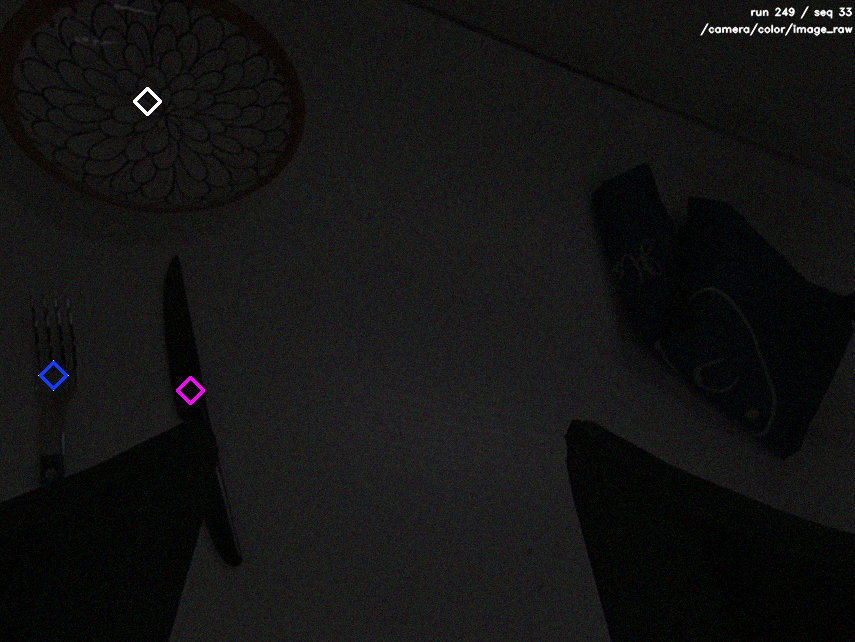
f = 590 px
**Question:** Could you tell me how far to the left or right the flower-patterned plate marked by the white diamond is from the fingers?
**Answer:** Just about 7.5 inches to the left.

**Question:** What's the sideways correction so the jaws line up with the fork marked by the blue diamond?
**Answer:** 8.6 inches to the left or so.

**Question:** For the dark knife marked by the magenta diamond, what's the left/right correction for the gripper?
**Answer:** Looks like 5.5 inches to the left.

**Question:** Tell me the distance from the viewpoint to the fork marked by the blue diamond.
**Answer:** It's roughly 14.4 inches from the lens.

